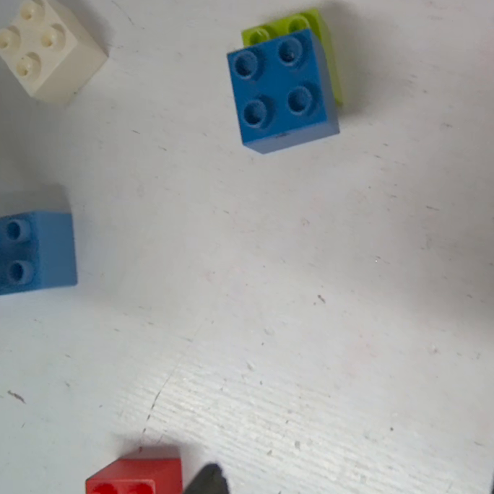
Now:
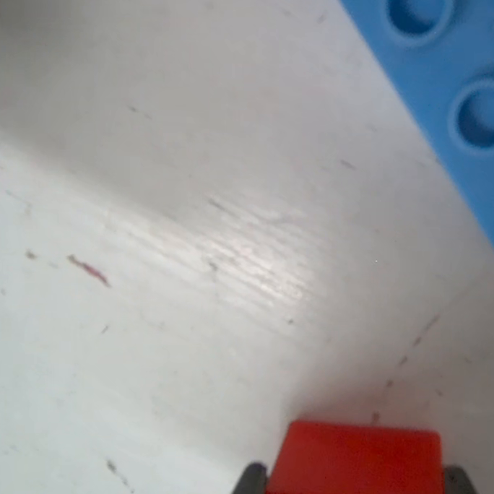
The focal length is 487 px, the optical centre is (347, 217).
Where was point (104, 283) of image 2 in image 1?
[23, 402]
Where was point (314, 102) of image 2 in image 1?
[102, 306]
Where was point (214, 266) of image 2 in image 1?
[68, 384]
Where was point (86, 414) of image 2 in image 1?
[13, 475]
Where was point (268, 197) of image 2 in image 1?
[88, 349]
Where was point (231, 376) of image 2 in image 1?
[78, 440]
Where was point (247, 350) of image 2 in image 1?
[84, 424]
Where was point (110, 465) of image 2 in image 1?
out of view
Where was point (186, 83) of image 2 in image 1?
[54, 306]
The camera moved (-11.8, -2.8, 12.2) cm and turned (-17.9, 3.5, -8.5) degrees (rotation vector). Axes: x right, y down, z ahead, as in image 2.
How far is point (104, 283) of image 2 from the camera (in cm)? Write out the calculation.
Same point in image 1: (23, 402)
Lens distortion: small, but non-square pixels can throw off triangulation
Depth by eye ≈ 10.3 cm
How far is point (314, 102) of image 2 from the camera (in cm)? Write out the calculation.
Same point in image 1: (102, 306)
Lens distortion: small, but non-square pixels can throw off triangulation
Depth by eye ≈ 8.9 cm
